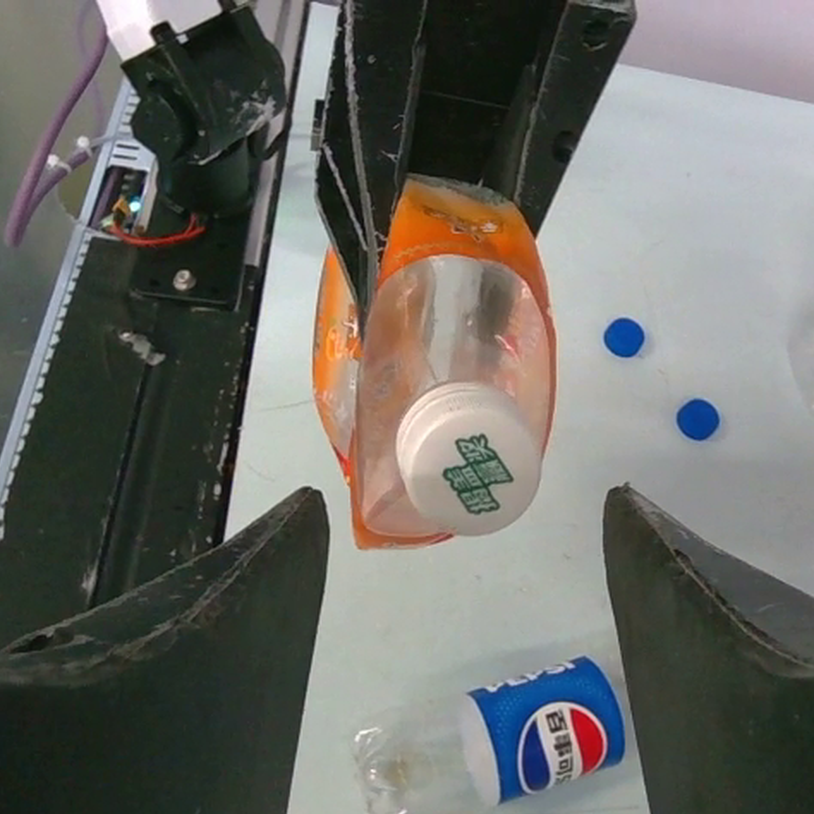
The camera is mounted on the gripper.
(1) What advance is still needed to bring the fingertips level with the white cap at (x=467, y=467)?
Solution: 0.009 m
